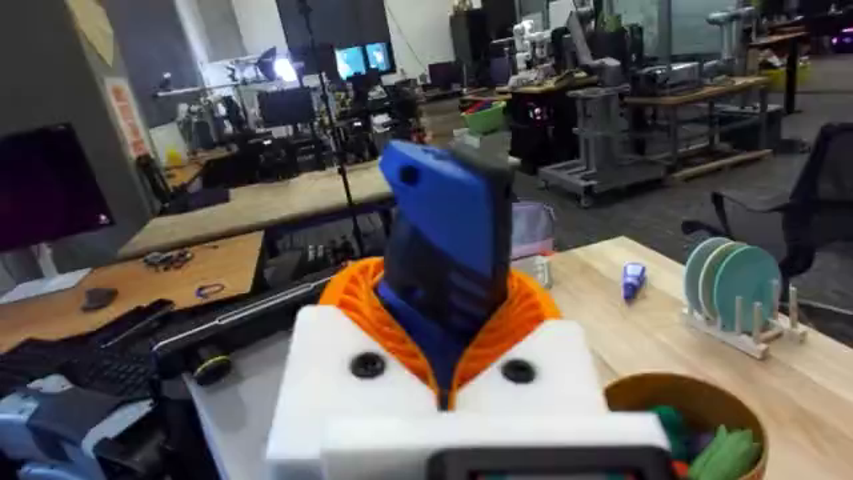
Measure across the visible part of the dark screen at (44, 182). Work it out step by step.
Real size ≈ 36.6 cm
Edges: (32, 131), (57, 238)
Size in the image = √((57 - 32)² + (238 - 131)²) = 110 px
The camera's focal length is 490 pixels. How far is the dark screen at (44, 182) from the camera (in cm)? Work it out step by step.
Distance from the camera = focal length · real size / size in the image = 490 · 36.6 / 110 = 163.0 cm
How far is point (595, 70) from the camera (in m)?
4.09
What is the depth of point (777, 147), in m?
4.31
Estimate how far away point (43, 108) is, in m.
2.54
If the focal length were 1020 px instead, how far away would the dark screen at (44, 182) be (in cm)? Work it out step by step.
Distance from the camera = focal length · real size / size in the image = 1020 · 36.6 / 110 = 339.4 cm
